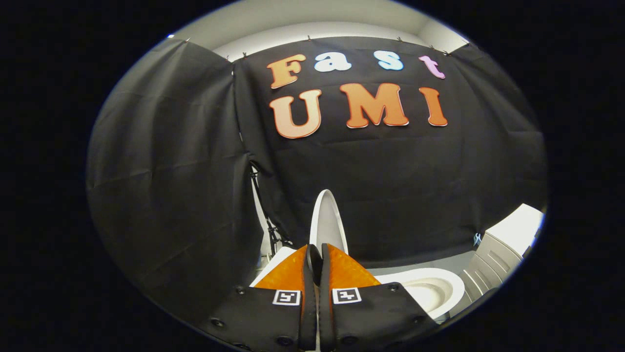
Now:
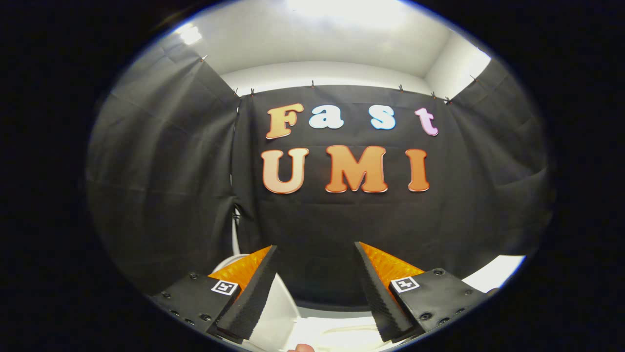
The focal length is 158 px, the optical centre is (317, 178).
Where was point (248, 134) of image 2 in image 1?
[249, 91]
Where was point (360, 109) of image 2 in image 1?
[365, 54]
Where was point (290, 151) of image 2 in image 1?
[301, 95]
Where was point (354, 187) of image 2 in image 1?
[376, 121]
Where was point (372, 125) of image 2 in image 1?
[381, 66]
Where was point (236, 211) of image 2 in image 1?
[253, 169]
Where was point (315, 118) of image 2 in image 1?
[320, 64]
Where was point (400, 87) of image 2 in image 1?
[399, 38]
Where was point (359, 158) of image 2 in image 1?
[375, 93]
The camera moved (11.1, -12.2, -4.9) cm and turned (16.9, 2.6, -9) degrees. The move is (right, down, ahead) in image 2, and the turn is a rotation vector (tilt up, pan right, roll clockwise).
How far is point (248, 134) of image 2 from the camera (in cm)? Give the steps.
Match in image 1: (249, 91)
Lens distortion: too large to triangulate
Depth ≈ 110.3 cm
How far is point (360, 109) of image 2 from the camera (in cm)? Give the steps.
Match in image 1: (365, 54)
Lens distortion: too large to triangulate
Depth ≈ 102.6 cm
